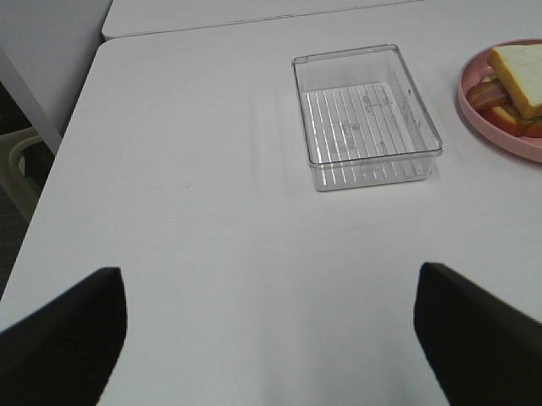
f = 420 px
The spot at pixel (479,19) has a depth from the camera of 24.8 inches.
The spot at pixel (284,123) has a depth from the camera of 20.7 inches.
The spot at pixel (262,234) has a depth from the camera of 16.6 inches.
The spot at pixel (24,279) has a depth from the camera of 16.4 inches.
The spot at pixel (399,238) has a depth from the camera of 15.9 inches.
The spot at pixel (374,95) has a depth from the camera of 21.4 inches.
